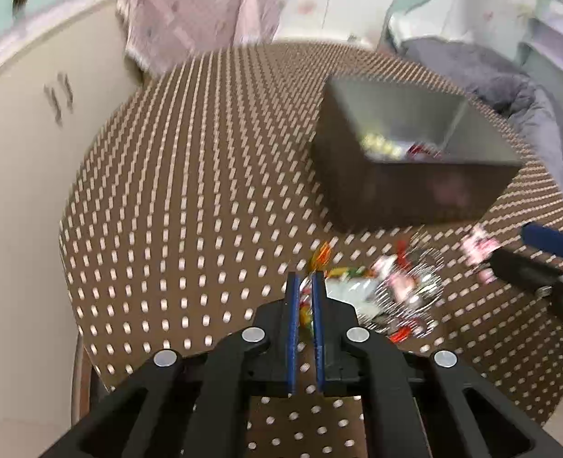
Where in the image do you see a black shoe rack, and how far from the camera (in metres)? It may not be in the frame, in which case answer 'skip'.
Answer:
skip
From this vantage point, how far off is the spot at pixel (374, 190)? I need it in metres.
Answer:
0.145 meters.
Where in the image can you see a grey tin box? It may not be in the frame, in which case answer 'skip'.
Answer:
(394, 197)
